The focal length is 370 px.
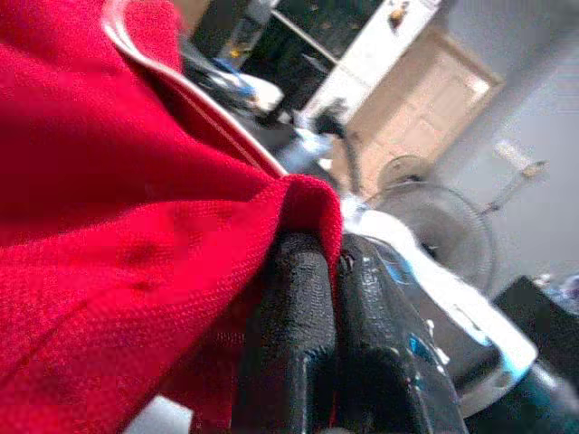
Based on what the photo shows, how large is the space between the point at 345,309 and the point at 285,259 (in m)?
0.01

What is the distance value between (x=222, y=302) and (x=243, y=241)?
0.48 inches

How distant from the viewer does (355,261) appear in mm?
72

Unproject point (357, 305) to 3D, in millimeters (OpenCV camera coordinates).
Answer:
(12, 15, 64)

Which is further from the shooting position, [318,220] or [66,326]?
[318,220]

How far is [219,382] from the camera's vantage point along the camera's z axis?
0.08 metres

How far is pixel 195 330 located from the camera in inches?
2.50

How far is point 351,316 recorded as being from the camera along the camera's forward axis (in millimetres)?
64

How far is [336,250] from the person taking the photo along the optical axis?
76 millimetres

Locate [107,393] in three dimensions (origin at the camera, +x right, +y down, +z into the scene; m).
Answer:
(-0.029, 0.027, 0.056)

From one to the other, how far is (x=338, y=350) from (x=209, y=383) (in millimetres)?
36

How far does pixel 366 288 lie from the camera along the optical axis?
6.7 centimetres

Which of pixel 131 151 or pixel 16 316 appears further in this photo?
pixel 131 151

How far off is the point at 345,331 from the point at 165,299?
0.102ft

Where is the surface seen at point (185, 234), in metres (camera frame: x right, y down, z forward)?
(-0.026, 0.004, 0.088)

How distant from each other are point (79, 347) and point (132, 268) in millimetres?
24

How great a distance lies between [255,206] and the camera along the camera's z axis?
0.08 m

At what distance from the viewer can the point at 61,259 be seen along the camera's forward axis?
0.08 meters

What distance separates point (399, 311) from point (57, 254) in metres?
0.07

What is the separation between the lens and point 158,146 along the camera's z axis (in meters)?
0.10
